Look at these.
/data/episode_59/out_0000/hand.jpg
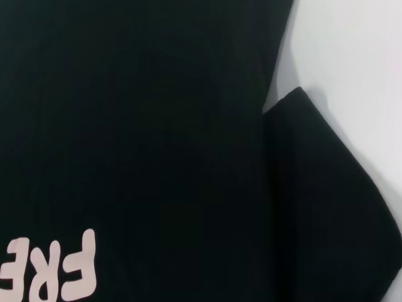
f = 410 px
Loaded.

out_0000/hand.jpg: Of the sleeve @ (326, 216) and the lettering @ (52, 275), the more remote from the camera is the lettering.
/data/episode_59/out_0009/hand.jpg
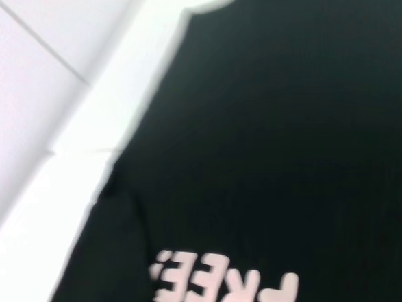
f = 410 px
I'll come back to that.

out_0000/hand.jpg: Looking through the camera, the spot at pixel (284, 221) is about 9.2 inches away.
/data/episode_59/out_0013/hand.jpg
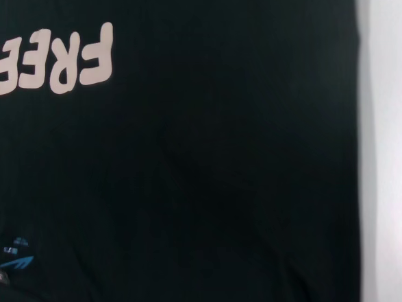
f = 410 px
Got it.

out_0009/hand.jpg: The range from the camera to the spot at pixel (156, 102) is 25.7 inches.
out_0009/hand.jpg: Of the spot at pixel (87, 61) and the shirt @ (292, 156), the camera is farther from the spot at pixel (87, 61).
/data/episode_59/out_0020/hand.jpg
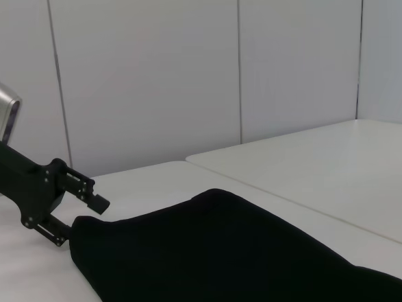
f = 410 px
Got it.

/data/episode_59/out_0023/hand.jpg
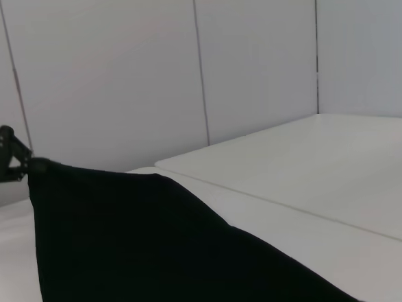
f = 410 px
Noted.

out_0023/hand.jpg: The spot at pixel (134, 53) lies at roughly 34.3 inches from the camera.
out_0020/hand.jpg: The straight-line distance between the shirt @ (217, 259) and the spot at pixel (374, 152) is 20.6 inches.
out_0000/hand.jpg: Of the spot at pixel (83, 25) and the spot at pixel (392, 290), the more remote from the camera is the spot at pixel (83, 25).
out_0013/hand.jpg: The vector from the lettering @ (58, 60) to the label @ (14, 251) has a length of 6.4 inches.
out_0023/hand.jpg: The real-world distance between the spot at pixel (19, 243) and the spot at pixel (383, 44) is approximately 35.9 inches.
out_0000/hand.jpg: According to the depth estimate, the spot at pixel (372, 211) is 8.3 inches from the camera.
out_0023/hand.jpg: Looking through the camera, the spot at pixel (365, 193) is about 23.5 inches away.
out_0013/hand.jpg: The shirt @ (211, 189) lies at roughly 10.1 inches from the camera.
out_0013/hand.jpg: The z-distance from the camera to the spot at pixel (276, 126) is 9.6 inches.
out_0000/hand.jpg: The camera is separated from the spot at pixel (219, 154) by 10.7 inches.
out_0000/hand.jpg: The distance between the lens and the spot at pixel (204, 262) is 9.9 inches.
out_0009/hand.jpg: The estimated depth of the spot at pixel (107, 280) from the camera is 18.3 inches.
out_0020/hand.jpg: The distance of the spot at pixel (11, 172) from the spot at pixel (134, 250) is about 6.4 inches.
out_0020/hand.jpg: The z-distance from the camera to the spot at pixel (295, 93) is 40.9 inches.
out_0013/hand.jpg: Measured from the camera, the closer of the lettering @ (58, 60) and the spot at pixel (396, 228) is the spot at pixel (396, 228).
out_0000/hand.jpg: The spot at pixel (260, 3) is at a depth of 11.8 inches.
